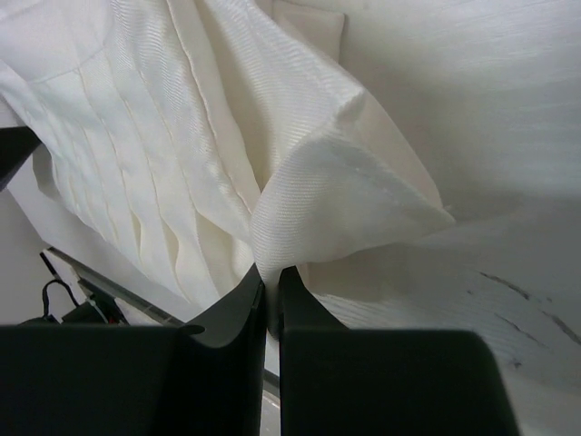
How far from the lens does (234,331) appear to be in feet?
0.240

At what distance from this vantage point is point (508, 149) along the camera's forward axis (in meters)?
0.094

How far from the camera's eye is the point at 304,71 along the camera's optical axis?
0.366 feet

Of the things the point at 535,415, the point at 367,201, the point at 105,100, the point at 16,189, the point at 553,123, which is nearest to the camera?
the point at 553,123

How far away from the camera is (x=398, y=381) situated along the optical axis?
30 mm

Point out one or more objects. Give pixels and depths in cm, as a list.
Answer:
- clothing (336, 201): 11.0 cm

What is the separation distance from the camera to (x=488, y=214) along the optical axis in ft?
0.348

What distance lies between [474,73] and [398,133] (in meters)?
0.026

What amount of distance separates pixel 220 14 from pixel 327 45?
1.70 inches

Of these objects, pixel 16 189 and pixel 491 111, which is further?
pixel 16 189

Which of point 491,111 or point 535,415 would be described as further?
point 535,415

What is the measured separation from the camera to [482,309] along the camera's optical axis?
0.125 meters

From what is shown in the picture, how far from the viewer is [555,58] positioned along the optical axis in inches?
3.08

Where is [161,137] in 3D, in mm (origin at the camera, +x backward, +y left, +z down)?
(-183, 67, -44)

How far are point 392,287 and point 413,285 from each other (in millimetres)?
10

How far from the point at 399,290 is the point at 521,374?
0.051 meters

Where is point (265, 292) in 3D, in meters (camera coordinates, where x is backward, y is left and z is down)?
(-0.102, 0.007, 0.020)

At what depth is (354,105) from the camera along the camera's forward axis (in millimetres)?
103
